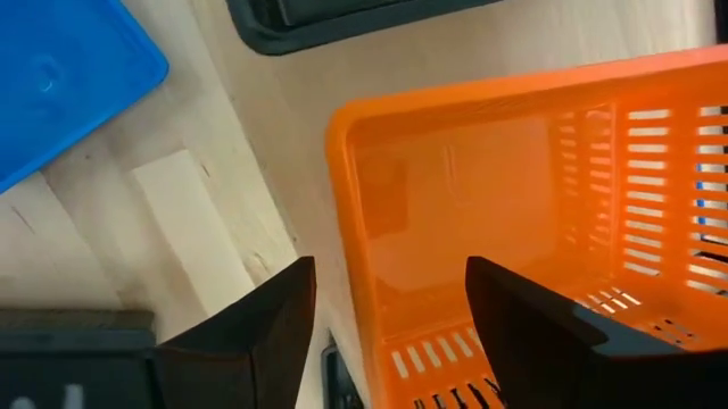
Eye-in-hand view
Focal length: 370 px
lens-to-spot at pixel (x=115, y=17) distance (mm): 236
viewer distance to the spot at pixel (x=163, y=290) (mm): 279
the spot at pixel (x=193, y=124) camera distance (mm): 262
3D dist the spot at pixel (x=115, y=17) to the spot at pixel (x=193, y=124) (mm): 80
sensor-to-spot at pixel (x=319, y=334) distance (mm): 317
